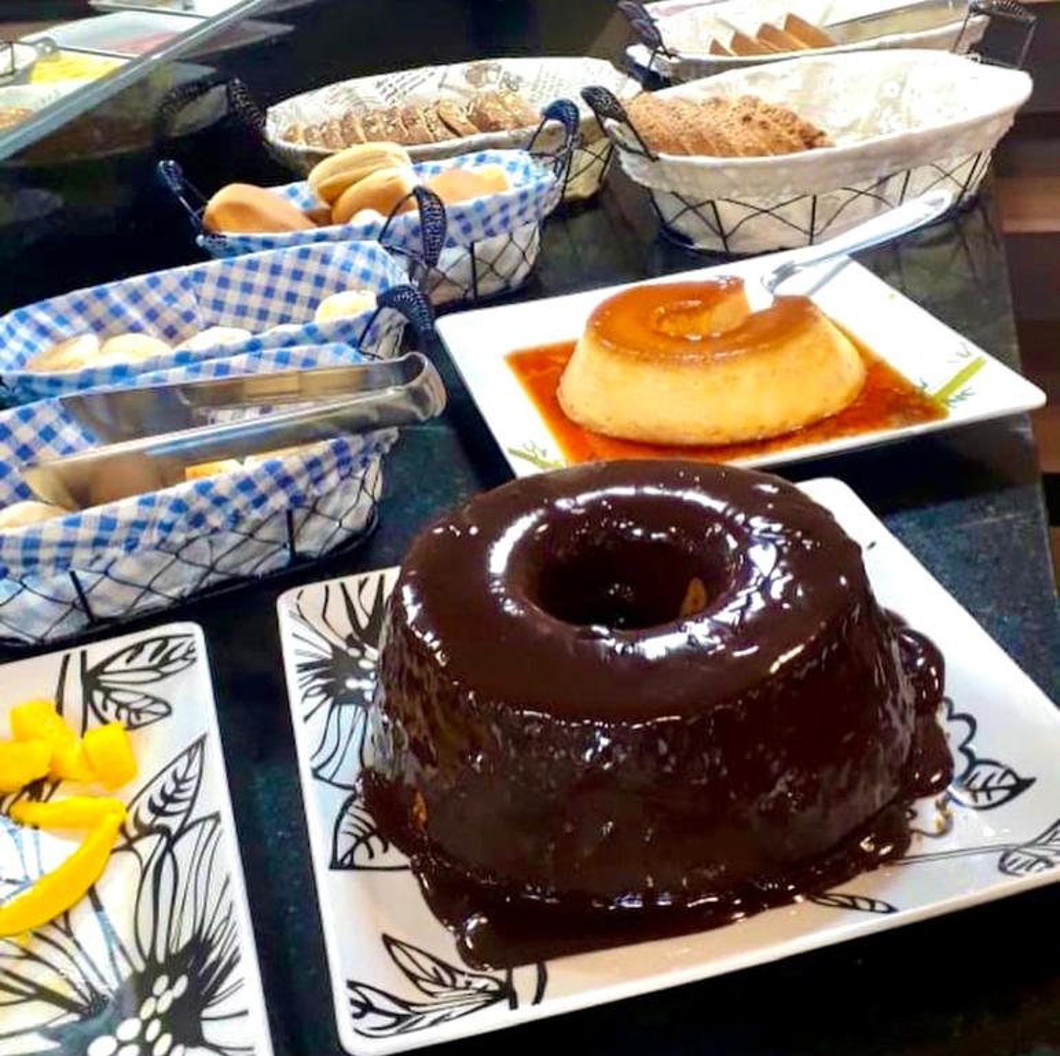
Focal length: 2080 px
**Question:** From this vantage point, how far off is the blue checkered cloth liner at <404, 227>? A rough figure will do. Tell me briefly.
**Answer:** It's roughly 1.3 meters from the lens.

**Question:** Can you tell whether the chocolate-covered bundt cake is broader than 0.2 meters? Yes or no?
**Answer:** yes

**Question:** narrower than 0.069 meters, the metal serving tongs at <216, 431>? Yes or no?
**Answer:** yes

**Question:** Depth to the chocolate-covered bundt cake, please. A rough figure will do. Tell me briefly.
**Answer:** Close to 0.9 meters.

